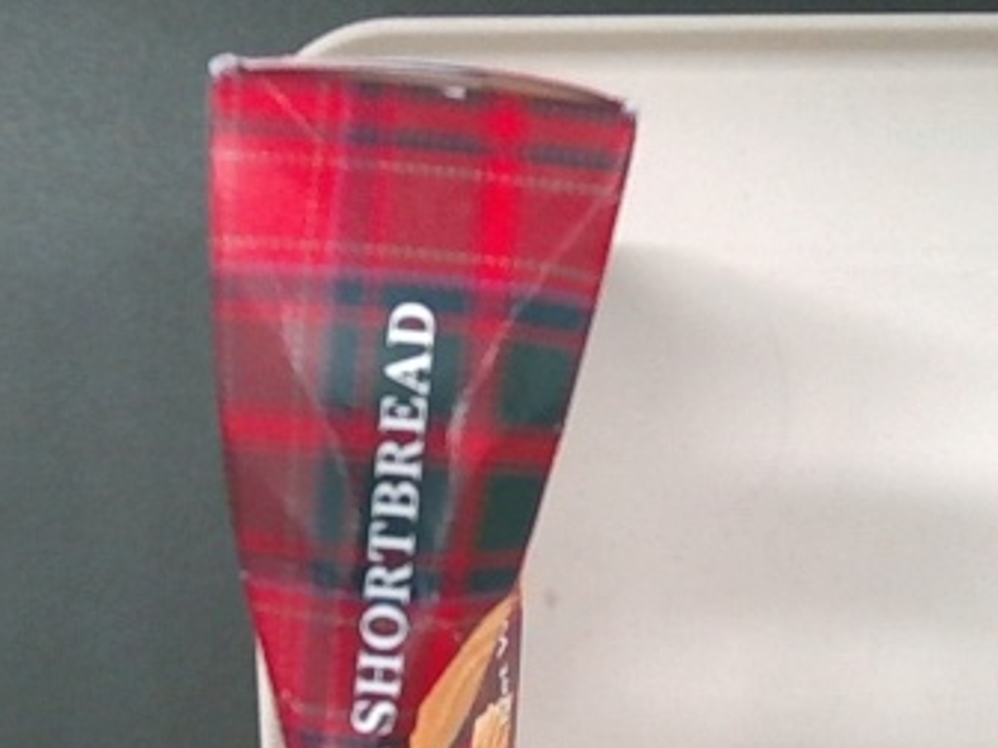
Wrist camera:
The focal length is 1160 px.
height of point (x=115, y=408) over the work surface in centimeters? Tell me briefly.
Its height is 0.0 centimeters.
